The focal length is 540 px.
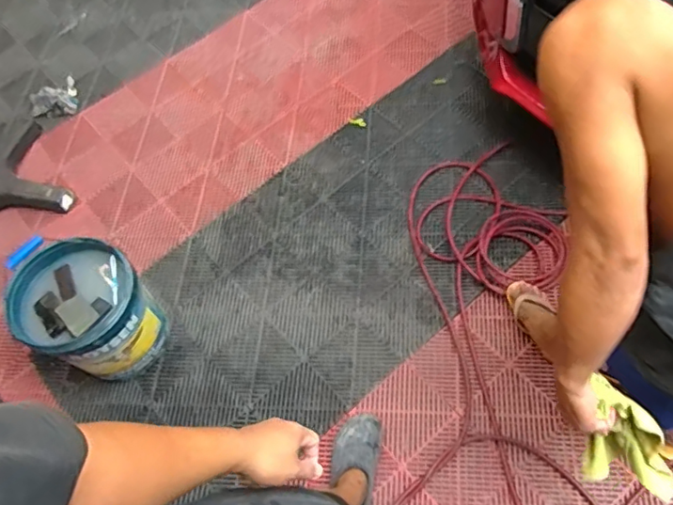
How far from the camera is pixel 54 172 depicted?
2159 millimetres

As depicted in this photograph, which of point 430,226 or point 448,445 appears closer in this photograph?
point 448,445

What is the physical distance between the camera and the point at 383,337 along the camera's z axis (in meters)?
1.54

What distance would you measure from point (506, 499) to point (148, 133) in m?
1.76

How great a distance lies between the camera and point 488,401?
139.0 centimetres

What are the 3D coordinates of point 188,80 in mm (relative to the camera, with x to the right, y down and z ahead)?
(-584, -678, 2243)

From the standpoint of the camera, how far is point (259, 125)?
2082 millimetres

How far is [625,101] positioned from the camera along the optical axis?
594 mm

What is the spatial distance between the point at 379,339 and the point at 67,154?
146.6 centimetres

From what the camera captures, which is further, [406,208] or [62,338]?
[406,208]

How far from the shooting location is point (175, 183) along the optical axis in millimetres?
1968

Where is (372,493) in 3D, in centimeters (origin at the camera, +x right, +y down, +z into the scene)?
(9.0, 59.9, 131.7)

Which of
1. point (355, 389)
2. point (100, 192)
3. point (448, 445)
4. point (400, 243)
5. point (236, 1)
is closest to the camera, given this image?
point (448, 445)

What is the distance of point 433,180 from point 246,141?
709mm

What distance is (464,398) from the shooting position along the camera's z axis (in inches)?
55.27

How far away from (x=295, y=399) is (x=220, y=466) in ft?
3.15

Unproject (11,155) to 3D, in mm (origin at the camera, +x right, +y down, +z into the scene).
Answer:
(-1240, -365, 2185)

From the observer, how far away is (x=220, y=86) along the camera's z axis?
2226mm

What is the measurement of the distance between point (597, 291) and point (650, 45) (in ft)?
0.91

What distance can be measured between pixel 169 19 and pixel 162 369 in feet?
5.34

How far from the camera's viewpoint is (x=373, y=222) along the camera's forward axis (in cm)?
175.2

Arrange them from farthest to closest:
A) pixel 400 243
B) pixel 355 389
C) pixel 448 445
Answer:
pixel 400 243
pixel 355 389
pixel 448 445

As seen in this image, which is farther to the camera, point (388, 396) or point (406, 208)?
point (406, 208)
